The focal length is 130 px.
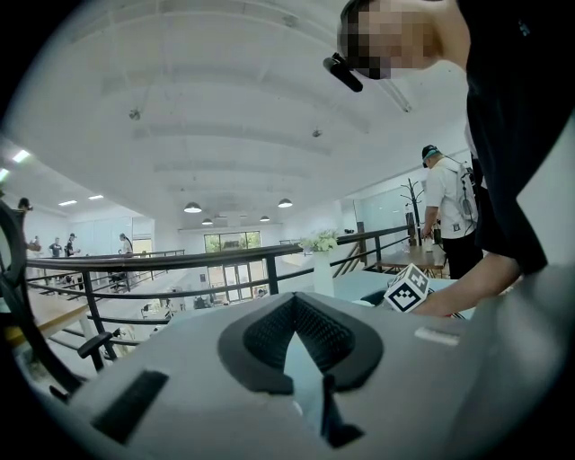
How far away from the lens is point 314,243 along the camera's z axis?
1.907ft

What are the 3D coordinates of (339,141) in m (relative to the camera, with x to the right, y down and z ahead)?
(1.344, -2.502, 3.393)

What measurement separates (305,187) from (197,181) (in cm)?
408.9

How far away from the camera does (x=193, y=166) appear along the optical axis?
11.440 ft

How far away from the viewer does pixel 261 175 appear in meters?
4.646

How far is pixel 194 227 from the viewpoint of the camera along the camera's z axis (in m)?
5.511

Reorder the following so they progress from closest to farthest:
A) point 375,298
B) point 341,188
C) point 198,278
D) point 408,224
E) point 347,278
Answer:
point 375,298
point 347,278
point 408,224
point 341,188
point 198,278

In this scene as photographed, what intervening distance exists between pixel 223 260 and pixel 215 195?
5384 mm

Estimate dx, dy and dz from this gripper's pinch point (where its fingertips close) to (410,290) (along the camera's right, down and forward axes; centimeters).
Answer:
(24.0, 7.6, 10.9)

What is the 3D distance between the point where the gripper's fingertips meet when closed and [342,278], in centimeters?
90.3

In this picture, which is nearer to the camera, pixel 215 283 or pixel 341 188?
pixel 341 188

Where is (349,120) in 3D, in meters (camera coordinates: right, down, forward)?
(1.315, -2.463, 2.485)

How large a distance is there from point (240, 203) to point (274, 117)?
13.508 feet

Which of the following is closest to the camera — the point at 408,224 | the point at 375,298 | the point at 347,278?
the point at 375,298

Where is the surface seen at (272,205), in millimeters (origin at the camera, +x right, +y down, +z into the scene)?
(-908, -1127, 6345)

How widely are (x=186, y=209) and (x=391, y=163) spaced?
17.615ft

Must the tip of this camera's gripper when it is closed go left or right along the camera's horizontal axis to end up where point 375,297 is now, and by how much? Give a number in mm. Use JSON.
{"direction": "right", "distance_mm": 245}

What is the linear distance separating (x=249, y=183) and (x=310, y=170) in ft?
7.841

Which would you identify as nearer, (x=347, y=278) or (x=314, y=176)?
(x=347, y=278)

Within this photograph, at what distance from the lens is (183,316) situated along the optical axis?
0.465m

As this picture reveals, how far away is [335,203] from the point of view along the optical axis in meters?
4.366

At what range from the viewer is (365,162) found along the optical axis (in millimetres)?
3051

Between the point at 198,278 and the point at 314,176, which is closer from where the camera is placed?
the point at 314,176

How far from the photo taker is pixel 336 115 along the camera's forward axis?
2.363m

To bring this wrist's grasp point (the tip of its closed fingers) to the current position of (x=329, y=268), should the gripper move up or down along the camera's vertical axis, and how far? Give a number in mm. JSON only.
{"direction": "down", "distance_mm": 131}

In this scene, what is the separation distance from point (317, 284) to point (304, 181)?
5.312m

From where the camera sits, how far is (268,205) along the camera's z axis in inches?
248.39
